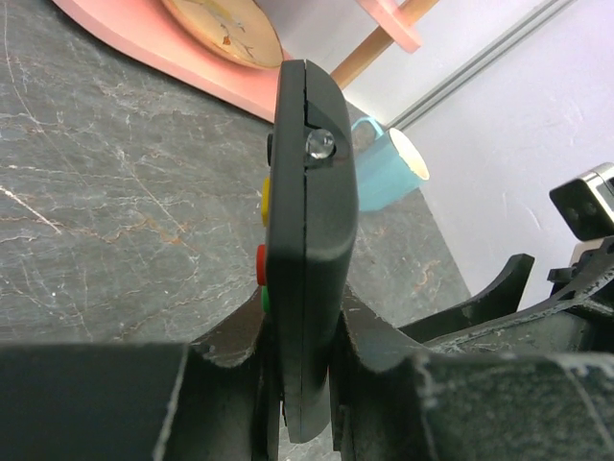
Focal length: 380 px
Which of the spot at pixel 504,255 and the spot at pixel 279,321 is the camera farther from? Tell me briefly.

The spot at pixel 504,255.

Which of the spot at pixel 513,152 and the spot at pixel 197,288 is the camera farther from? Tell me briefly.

The spot at pixel 513,152.

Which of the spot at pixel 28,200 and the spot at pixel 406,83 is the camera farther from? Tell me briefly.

The spot at pixel 406,83.

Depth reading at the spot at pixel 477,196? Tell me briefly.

Looks like 0.80 meters.

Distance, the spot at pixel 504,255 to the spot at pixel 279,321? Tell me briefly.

0.78 meters or so.

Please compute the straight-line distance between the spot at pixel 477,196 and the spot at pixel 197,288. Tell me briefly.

That's roughly 0.69 meters.

